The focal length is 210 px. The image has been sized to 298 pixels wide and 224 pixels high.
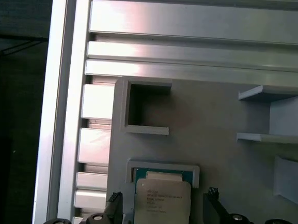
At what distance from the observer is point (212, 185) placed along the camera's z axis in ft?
0.562

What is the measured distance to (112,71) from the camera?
0.188 meters

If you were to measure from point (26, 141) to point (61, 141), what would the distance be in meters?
1.012

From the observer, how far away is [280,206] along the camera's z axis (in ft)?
0.552

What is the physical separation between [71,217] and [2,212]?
1145mm

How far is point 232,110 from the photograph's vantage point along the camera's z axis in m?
0.175

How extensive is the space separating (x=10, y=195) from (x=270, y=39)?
125.8 centimetres

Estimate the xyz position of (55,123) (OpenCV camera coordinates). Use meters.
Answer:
(-0.086, 0.010, 0.186)

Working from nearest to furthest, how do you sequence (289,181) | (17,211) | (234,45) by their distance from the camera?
(289,181) < (234,45) < (17,211)

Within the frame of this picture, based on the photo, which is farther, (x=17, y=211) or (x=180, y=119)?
(x=17, y=211)

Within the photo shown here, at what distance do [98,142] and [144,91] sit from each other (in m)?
0.064

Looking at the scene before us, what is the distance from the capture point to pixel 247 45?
18.6 cm

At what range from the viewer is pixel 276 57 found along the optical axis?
0.183m

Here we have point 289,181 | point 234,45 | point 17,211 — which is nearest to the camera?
point 289,181

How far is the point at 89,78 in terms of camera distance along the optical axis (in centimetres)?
19.1

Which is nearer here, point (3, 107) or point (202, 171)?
point (202, 171)

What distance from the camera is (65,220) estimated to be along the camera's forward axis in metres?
0.101

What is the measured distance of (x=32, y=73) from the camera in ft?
3.481

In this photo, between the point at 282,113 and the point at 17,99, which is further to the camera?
the point at 17,99

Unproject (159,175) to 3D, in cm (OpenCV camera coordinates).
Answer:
(0.8, 5.0, 15.9)

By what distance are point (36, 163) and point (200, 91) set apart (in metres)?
1.081

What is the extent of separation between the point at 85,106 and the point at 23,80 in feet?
3.500

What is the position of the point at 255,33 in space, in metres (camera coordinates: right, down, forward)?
(0.096, -0.071, 0.184)
